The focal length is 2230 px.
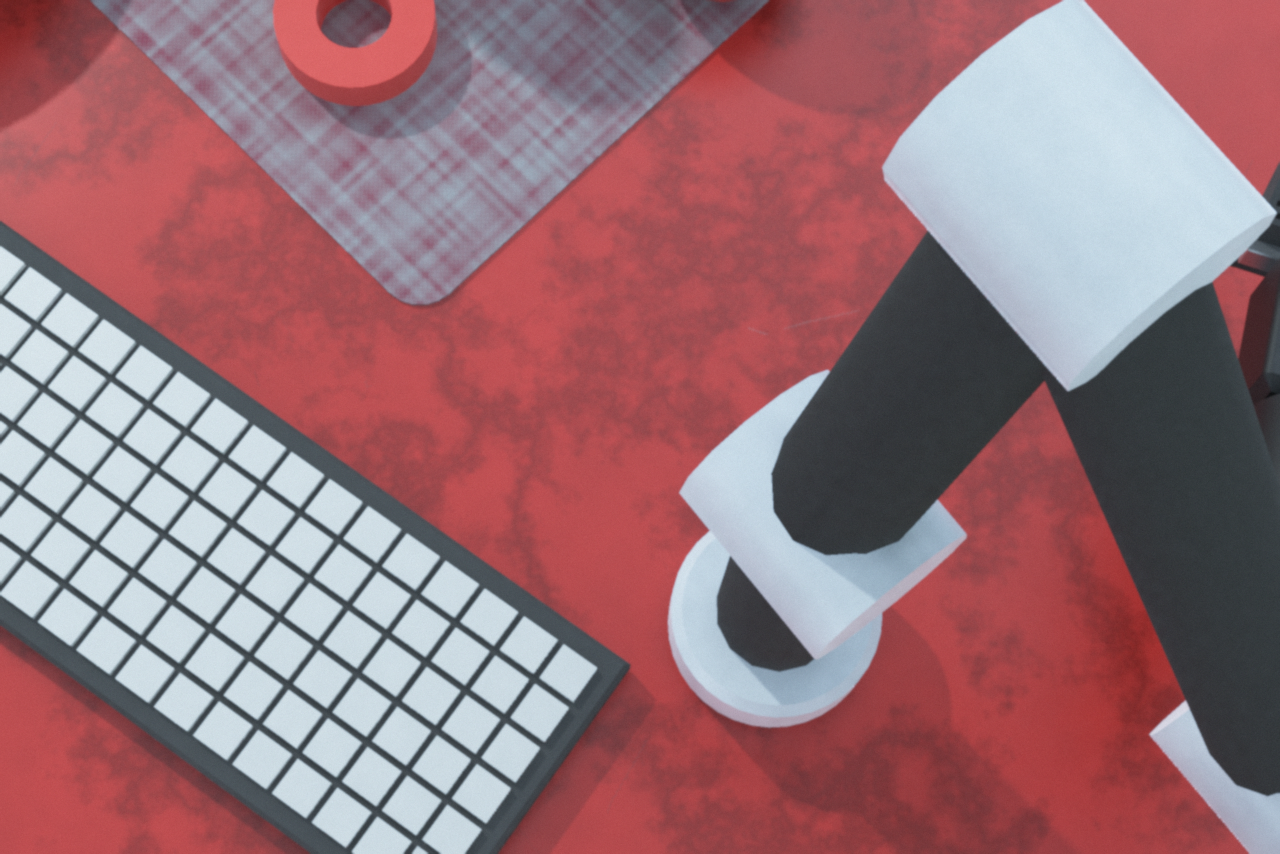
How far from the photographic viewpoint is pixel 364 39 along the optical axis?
952 mm

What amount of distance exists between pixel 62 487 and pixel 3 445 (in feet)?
0.097

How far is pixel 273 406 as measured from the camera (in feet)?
2.982

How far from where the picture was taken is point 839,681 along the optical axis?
850mm

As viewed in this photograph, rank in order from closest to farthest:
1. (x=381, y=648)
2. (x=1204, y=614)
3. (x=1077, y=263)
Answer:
(x=1077, y=263), (x=1204, y=614), (x=381, y=648)

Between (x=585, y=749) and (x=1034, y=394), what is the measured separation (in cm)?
23.6

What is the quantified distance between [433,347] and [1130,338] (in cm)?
44.3

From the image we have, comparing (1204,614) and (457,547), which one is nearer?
(1204,614)

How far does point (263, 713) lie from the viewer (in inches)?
33.91

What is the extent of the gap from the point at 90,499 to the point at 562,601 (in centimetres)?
19.0

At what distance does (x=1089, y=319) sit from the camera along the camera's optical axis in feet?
1.634

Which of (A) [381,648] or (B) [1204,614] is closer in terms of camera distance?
(B) [1204,614]

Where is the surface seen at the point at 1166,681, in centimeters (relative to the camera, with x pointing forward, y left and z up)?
(89.0, -21.0, -10.1)

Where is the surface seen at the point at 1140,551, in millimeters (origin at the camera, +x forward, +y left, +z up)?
(609, -137, -34)

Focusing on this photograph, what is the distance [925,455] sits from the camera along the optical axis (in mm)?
605

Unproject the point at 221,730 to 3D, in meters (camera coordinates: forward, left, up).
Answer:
(0.856, 0.161, -0.116)

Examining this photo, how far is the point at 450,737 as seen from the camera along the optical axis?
2.825 feet

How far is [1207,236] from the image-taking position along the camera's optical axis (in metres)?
0.491

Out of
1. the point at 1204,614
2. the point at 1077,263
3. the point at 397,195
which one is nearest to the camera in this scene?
the point at 1077,263

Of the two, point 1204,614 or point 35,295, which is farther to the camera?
point 35,295

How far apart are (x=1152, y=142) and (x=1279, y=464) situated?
289 mm

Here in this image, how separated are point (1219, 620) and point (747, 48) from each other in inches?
16.27

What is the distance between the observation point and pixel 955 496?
2.978 feet
